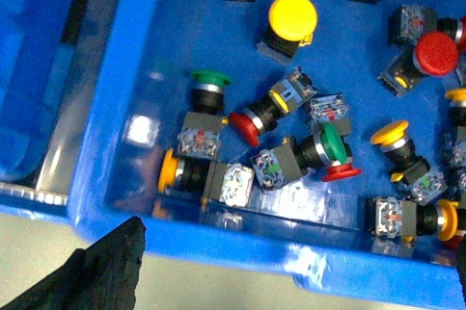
[request] If the yellow cap @ (293,16) were pushed sideways until it fit snugly against the red cap @ (437,55), which way would it travel in the photo, left or right? Answer in JSON.
[reply] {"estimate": "right"}
[request] The red cap @ (437,55) is not as close as the yellow cap @ (293,16) to which side edge of the photo, right or left? Answer in JSON.
[reply] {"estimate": "left"}
